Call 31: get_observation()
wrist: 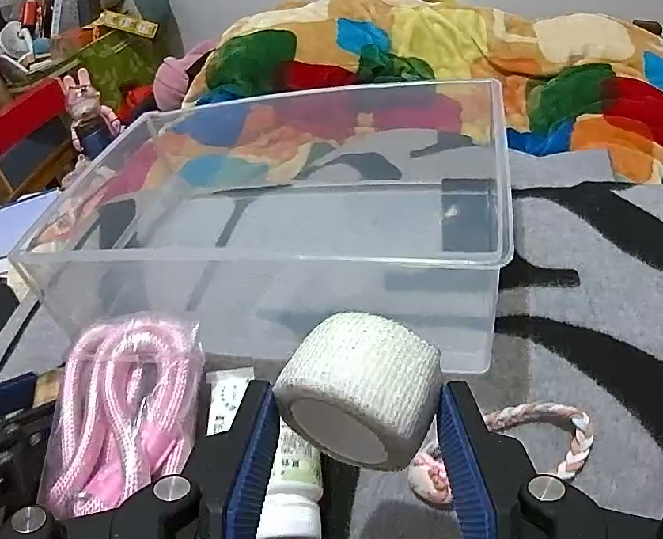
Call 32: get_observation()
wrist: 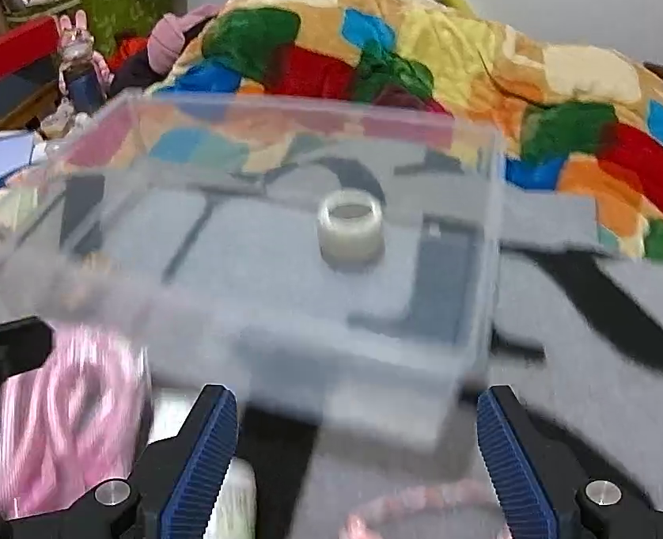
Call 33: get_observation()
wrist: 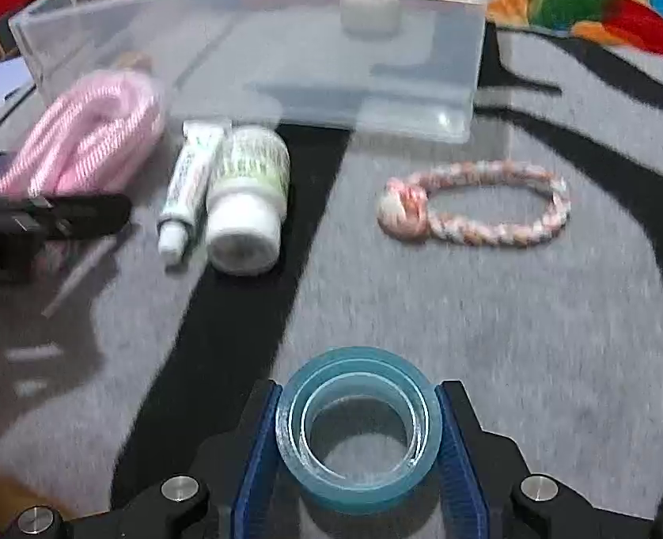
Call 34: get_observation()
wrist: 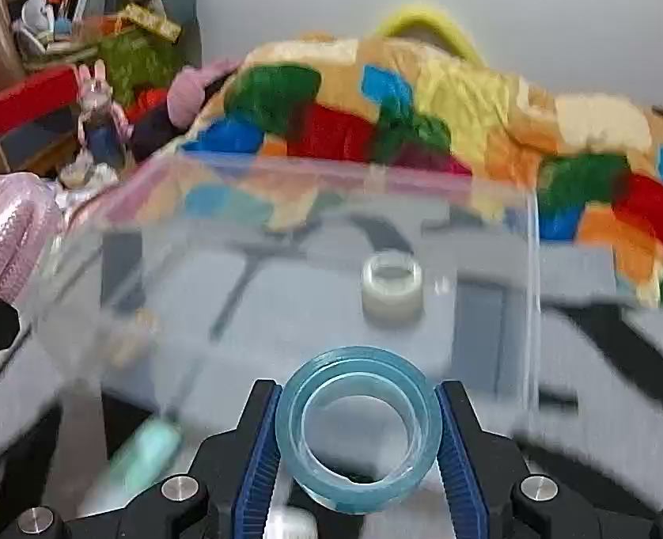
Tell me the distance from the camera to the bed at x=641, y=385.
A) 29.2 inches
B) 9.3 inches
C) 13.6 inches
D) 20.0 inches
B) 9.3 inches

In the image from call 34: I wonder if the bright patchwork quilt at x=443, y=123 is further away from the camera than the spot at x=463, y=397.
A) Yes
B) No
A) Yes

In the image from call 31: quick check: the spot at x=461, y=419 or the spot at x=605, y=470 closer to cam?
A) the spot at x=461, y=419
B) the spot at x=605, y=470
A) the spot at x=461, y=419

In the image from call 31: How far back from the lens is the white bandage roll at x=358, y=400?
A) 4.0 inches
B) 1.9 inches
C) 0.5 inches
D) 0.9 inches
A) 4.0 inches

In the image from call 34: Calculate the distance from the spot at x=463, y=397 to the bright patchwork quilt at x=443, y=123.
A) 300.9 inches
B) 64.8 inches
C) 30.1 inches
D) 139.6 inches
C) 30.1 inches

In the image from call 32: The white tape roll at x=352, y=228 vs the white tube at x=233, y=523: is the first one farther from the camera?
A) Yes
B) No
A) Yes

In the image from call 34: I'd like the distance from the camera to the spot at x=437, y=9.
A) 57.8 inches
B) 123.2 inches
A) 57.8 inches

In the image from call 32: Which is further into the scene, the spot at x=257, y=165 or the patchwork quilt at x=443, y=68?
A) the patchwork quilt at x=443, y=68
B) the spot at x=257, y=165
A) the patchwork quilt at x=443, y=68

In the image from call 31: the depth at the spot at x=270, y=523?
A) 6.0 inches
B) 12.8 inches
A) 6.0 inches

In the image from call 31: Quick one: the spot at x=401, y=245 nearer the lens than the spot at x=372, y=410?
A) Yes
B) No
B) No

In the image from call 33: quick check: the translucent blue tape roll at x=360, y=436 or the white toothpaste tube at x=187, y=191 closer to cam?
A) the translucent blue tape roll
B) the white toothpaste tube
A) the translucent blue tape roll

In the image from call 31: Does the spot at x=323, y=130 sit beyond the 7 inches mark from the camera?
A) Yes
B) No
A) Yes

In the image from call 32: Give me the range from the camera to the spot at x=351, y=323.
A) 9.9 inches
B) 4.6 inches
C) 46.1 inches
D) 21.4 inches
A) 9.9 inches

